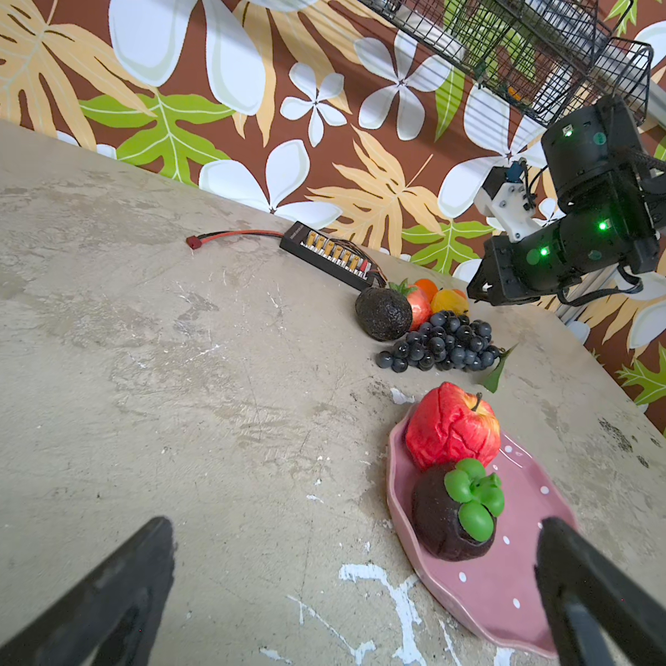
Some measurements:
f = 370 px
**Question:** To end up at the dark fruit seen at column 382, row 306, does the red apple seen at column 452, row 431 have to move farther from the camera or closer to it?
**Answer:** Farther.

**Question:** Would moving the red apple left or right bring it to the horizontal centre of the image?
**Answer:** Left.

**Question:** Is a finger opening of 10cm wide enough for the dark fruit seen at column 382, row 306? (yes/no)
**Answer:** Yes.

**Question:** To reach the red apple, which vertical direction in the picture must the dark fruit seen at column 382, row 306 travel?
**Answer:** Down.

